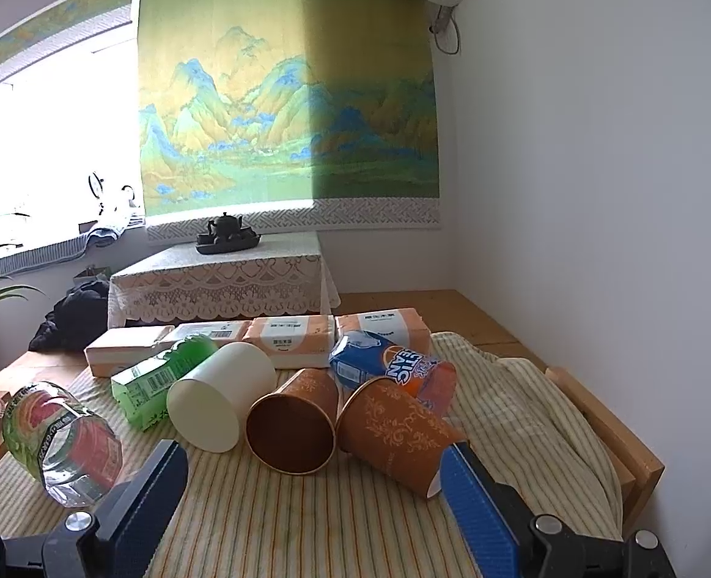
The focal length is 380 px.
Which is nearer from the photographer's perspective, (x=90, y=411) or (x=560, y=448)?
(x=90, y=411)

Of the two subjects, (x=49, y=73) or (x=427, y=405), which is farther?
(x=49, y=73)

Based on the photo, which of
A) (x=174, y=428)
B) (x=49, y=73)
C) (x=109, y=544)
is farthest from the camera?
(x=49, y=73)

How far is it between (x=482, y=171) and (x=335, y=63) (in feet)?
2.828

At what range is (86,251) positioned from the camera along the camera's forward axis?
1.655 metres

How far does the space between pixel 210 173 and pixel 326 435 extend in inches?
67.42

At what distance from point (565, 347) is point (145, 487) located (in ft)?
4.005

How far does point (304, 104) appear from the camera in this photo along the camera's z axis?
1.660 metres

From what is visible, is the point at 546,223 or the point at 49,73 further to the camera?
the point at 49,73

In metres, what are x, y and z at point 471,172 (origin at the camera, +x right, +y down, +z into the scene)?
(0.548, -0.556, 1.659)

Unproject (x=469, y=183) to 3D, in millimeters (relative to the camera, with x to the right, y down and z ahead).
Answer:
(544, -508, 1697)

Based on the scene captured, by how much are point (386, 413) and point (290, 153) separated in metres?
1.667

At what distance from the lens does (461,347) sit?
50.5cm

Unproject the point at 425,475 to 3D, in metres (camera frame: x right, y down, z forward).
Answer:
(0.051, 0.125, 0.233)

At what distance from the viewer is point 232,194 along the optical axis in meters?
1.737

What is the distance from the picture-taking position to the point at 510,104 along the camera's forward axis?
1.231 metres

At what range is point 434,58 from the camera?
65.04 inches

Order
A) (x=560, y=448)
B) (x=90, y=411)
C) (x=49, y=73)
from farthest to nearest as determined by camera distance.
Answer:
(x=49, y=73) → (x=560, y=448) → (x=90, y=411)

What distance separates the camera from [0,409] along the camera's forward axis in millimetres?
336

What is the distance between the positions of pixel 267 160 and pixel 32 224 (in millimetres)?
2068

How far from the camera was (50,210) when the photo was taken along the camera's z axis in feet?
6.909

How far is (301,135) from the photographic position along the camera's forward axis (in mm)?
1702

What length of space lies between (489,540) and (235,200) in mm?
1851
